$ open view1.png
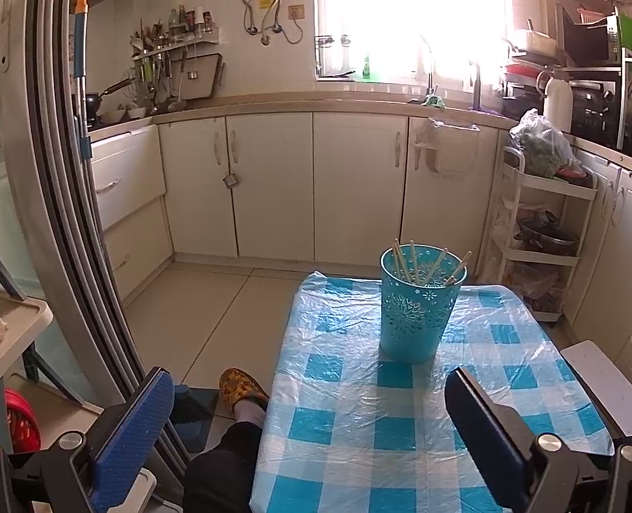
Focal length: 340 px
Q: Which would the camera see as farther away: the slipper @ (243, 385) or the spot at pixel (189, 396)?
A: The slipper @ (243, 385)
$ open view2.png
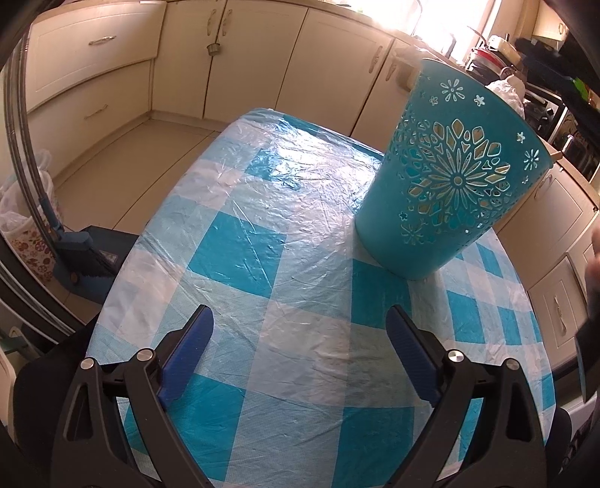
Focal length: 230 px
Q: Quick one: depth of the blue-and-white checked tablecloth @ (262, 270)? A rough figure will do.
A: 15 centimetres
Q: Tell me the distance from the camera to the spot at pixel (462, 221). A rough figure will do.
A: 12 centimetres
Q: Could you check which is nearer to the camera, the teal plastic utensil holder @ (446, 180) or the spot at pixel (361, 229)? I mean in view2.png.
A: The teal plastic utensil holder @ (446, 180)
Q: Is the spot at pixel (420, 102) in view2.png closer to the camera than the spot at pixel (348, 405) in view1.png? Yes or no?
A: Yes
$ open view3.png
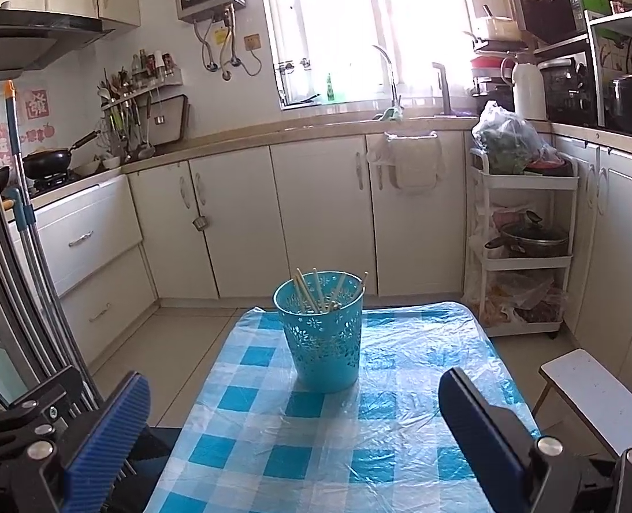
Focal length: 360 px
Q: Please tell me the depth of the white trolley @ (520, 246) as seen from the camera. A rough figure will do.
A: 107 centimetres
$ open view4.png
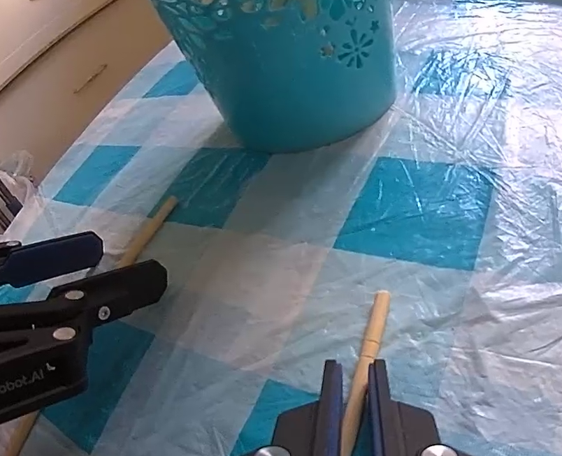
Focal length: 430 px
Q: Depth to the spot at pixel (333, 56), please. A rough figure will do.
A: 18 centimetres
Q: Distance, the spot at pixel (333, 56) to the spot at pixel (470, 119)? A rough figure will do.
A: 8 centimetres
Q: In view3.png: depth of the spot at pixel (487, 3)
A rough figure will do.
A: 135 centimetres
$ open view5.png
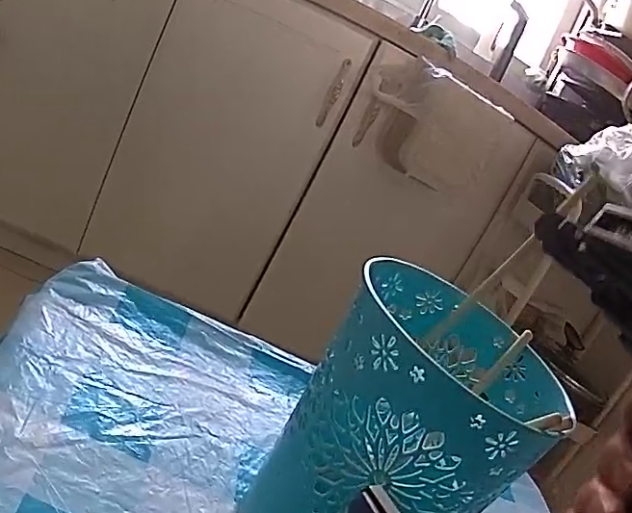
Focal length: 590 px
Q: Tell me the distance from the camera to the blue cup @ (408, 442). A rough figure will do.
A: 24 centimetres
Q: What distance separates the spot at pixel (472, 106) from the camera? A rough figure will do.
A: 100 centimetres
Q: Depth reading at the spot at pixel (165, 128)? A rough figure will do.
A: 111 centimetres
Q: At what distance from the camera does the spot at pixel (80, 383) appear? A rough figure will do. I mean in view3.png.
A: 15 centimetres
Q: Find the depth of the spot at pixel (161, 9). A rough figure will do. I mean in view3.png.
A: 161 centimetres
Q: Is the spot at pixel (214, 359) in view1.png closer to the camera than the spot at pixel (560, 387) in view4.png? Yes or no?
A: No
